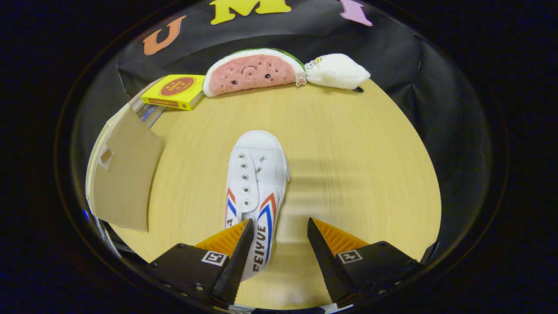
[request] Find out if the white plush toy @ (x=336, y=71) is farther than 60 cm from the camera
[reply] Nope.
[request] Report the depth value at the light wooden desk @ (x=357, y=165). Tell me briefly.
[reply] 22.7 cm.
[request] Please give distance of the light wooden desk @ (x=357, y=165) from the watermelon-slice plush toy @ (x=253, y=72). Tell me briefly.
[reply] roughly 35.3 cm
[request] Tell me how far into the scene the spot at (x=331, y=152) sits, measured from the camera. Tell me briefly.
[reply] It's 24.2 cm away.
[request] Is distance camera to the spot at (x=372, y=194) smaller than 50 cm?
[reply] Yep.
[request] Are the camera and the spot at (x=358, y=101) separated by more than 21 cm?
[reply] Yep.
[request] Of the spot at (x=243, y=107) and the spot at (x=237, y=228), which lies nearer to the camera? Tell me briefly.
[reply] It's the spot at (x=237, y=228).
